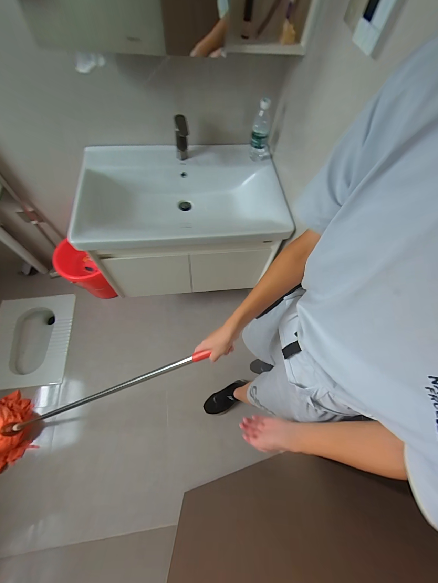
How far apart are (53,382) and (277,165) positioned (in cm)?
167.7

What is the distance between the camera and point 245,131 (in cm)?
103.8

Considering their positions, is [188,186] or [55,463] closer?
[188,186]

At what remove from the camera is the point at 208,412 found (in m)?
1.300

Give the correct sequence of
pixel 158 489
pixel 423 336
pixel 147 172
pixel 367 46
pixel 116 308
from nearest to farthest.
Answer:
pixel 423 336 < pixel 367 46 < pixel 147 172 < pixel 158 489 < pixel 116 308

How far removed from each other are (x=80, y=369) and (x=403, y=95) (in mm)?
1753

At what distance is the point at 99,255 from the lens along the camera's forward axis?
36.05 inches

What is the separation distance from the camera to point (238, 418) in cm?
126.2

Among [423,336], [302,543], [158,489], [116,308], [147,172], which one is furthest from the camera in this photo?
[116,308]

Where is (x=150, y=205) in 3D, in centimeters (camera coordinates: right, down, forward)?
(-29.5, -37.6, 101.6)

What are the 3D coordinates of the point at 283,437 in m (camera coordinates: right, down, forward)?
(0.148, 0.333, 0.534)

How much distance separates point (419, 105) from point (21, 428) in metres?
1.616

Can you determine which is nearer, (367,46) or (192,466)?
(367,46)

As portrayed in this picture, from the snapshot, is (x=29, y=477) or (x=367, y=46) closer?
(x=367, y=46)

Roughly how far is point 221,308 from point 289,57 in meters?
1.121

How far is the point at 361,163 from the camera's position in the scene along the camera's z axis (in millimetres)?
254

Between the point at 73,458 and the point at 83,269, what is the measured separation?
1.029m

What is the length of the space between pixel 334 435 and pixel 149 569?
1.047 m

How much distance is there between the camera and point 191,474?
1190 mm

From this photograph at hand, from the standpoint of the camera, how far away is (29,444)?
123.2cm

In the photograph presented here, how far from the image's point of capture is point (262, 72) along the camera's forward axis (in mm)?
753

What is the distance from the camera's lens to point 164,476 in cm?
118.7

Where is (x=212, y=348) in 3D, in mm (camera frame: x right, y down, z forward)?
(-15, 141, 581)
